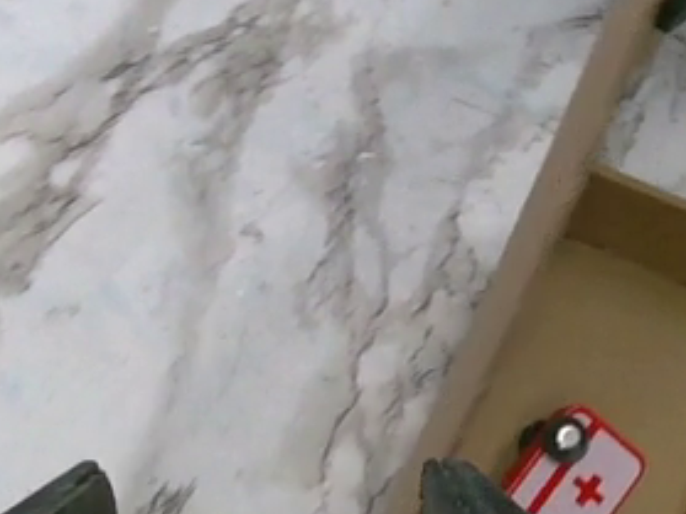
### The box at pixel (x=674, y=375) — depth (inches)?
Roughly 14.1 inches.

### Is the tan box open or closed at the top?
The tan box is open at the top.

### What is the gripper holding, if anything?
Nothing

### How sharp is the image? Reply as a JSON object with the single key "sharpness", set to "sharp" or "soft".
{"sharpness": "soft"}

